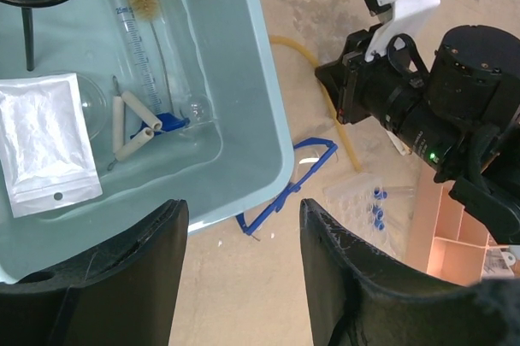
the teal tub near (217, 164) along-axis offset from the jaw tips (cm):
14.4
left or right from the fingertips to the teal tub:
left
